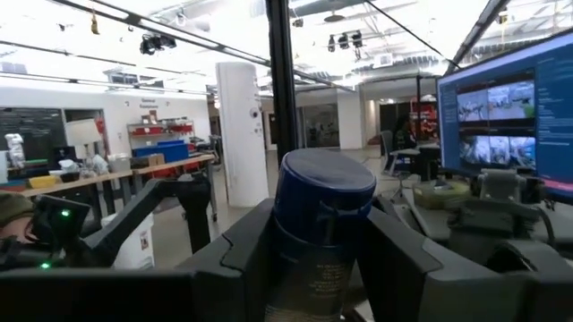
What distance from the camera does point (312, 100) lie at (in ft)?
18.08

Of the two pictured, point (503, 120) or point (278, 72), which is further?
point (503, 120)

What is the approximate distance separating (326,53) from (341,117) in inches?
47.18

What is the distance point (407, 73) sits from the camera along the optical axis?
522.9 cm

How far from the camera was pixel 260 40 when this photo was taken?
4.61 metres

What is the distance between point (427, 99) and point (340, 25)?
6.442 feet

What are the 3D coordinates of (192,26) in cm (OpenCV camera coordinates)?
(-126.8, -180.9, 383.3)

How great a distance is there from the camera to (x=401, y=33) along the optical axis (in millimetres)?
4978

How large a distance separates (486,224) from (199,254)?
0.26 m

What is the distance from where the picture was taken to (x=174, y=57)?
489.0 cm

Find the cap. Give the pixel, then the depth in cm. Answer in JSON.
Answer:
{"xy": [320, 195], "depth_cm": 8.2}

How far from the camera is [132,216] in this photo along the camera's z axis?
52.2 centimetres

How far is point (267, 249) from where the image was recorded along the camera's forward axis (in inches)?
3.29

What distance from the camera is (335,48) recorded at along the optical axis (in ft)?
16.59

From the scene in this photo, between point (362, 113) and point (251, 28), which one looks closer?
point (251, 28)

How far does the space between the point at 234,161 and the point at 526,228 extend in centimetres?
489.8

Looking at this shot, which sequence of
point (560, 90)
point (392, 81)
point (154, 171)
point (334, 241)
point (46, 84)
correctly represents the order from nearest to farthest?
point (334, 241)
point (560, 90)
point (154, 171)
point (46, 84)
point (392, 81)

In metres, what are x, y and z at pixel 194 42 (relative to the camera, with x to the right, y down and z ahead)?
(-1.264, -1.636, 3.933)
